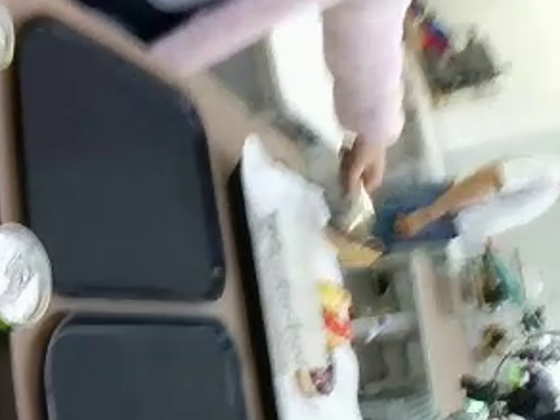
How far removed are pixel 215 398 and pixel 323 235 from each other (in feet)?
1.271

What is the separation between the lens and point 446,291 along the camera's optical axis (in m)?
3.079

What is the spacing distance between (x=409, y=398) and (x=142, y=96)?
2.243 m

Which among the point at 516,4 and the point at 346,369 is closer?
the point at 346,369

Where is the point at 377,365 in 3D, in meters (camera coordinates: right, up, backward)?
(0.414, -0.644, -2.816)

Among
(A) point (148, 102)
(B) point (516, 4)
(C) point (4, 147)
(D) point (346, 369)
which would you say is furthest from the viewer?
(B) point (516, 4)

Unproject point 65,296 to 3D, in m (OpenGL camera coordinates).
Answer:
(-0.176, -0.069, -0.546)

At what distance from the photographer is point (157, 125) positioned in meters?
0.755

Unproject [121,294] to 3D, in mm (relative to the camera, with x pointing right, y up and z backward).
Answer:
(-145, -76, -617)

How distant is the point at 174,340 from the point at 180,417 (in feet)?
0.259

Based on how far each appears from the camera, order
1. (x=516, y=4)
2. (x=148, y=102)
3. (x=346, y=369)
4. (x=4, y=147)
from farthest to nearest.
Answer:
(x=516, y=4), (x=346, y=369), (x=148, y=102), (x=4, y=147)

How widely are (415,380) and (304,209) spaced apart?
1889 mm

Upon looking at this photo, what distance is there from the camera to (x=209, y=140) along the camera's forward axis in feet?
2.888

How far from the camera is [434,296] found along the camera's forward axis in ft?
9.358

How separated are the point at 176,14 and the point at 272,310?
0.378m

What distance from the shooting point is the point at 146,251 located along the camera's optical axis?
67.7 centimetres

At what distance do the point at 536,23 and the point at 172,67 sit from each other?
4.183 m

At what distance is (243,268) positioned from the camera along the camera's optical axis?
0.899 meters

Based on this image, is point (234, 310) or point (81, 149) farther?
point (234, 310)

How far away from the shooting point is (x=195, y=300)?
2.460 feet

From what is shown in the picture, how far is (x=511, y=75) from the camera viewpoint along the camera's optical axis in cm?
451.9

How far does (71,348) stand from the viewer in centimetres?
53.3

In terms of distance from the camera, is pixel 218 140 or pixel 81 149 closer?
pixel 81 149
